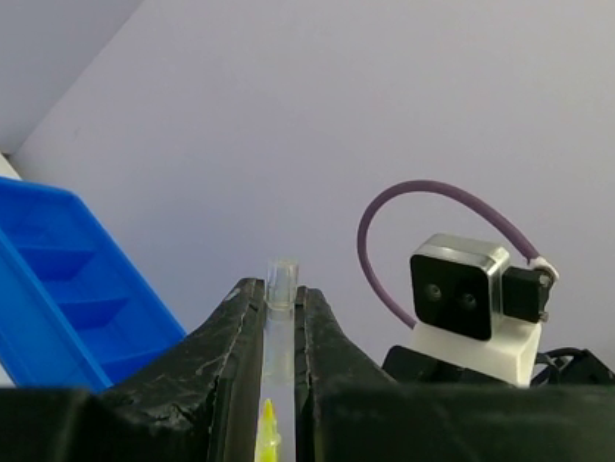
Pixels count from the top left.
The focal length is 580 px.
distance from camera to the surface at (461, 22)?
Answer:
approx. 761 millimeters
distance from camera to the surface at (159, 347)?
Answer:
approx. 715 millimeters
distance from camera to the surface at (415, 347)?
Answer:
approx. 278 millimeters
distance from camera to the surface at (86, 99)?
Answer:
approx. 902 millimeters
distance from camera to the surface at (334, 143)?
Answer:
approx. 803 millimeters
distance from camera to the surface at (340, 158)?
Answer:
approx. 801 millimeters
